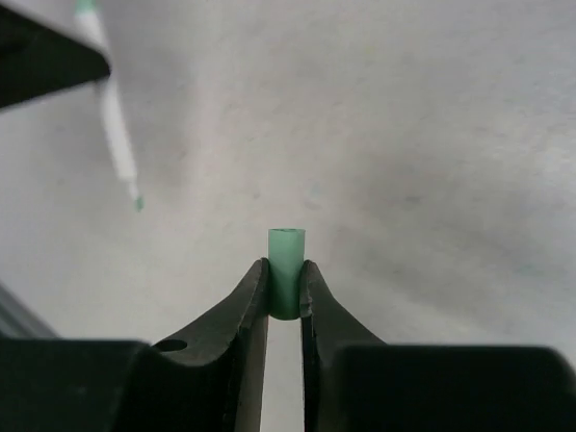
The distance from the loose green cap at [285, 254] to pixel [364, 264] is ten centimetres.
The distance from pixel [289, 391] to pixel [84, 334] is twenty-one centimetres.
The distance from pixel [152, 154] to pixel [238, 133] is eight centimetres.
The distance from pixel [461, 162] to pixel [490, 287] is six centimetres.
The photo places the loose green cap at [285, 254] at a depth of fourteen centimetres.
